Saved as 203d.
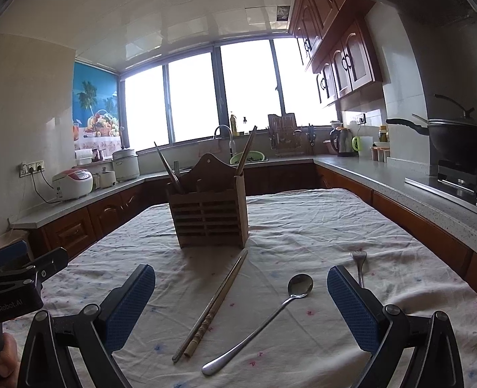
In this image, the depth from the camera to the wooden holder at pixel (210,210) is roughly 391 millimetres.
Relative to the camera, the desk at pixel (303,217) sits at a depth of 506 millimetres.
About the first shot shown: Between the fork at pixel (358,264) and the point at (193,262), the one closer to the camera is the fork at pixel (358,264).
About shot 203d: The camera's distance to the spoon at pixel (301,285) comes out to 242 millimetres.
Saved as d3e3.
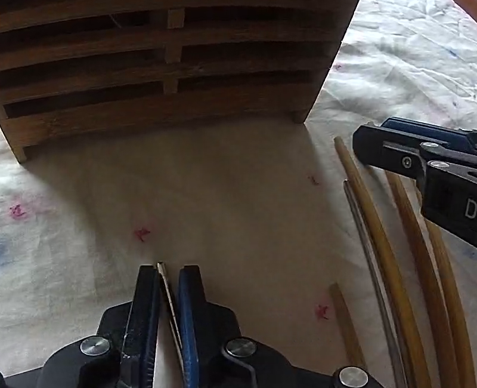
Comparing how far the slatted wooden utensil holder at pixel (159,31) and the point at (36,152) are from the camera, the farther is the point at (36,152).
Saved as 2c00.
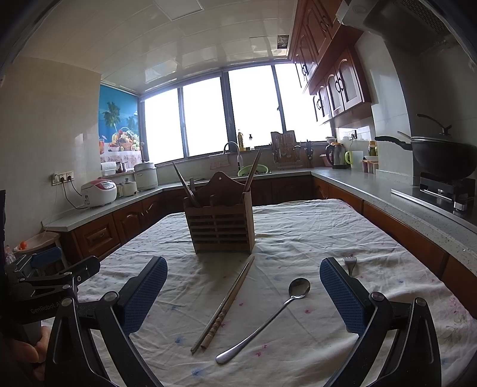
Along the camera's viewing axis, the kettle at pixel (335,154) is 1467 millimetres out.
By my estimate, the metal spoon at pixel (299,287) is 249 millimetres from the camera.
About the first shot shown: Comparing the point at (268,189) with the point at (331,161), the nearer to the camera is the point at (331,161).
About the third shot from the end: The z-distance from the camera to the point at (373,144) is 1211 millimetres.
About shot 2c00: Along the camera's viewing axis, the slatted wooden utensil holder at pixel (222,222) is 400 millimetres out.
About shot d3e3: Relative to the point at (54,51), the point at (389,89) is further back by 114 millimetres.
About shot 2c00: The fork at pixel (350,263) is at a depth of 277 millimetres.
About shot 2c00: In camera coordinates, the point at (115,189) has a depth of 1270 millimetres.
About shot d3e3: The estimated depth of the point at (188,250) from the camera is 133 millimetres.
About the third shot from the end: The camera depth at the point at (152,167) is 2301 millimetres.
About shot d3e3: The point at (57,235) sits 124 millimetres from the camera.
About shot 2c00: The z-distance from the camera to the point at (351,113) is 1121 millimetres.
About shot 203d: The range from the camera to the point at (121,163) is 1723 millimetres.
